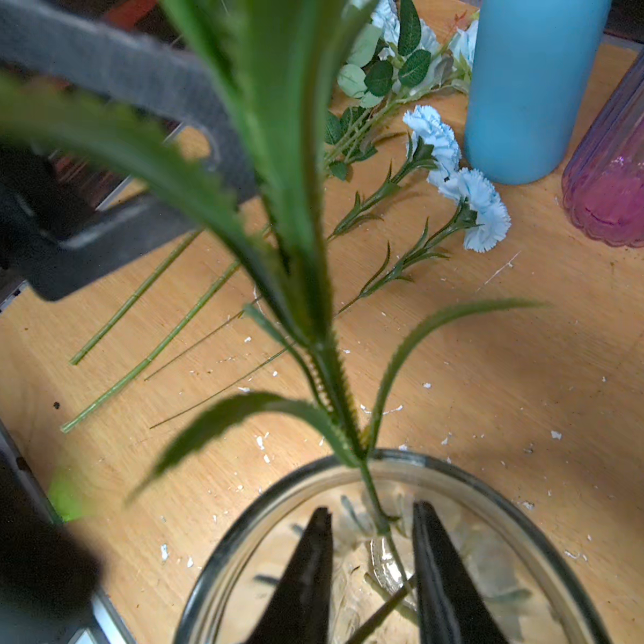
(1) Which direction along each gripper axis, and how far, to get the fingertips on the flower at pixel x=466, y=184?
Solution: right: 8.4 centimetres, up: 4.7 centimetres, forward: 25.8 centimetres
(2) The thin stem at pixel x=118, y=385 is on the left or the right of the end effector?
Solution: left
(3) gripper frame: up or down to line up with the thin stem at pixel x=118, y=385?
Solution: down
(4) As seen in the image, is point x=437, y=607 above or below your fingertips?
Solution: below
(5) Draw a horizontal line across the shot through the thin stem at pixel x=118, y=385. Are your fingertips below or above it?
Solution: below
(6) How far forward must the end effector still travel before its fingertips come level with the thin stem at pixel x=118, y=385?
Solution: 22.8 centimetres
